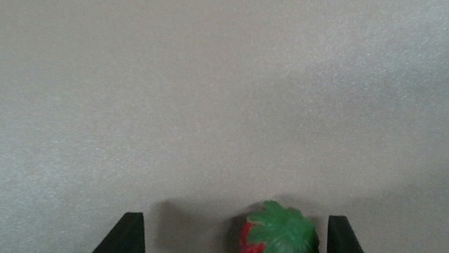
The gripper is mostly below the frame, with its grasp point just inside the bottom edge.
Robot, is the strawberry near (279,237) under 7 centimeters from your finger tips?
Yes

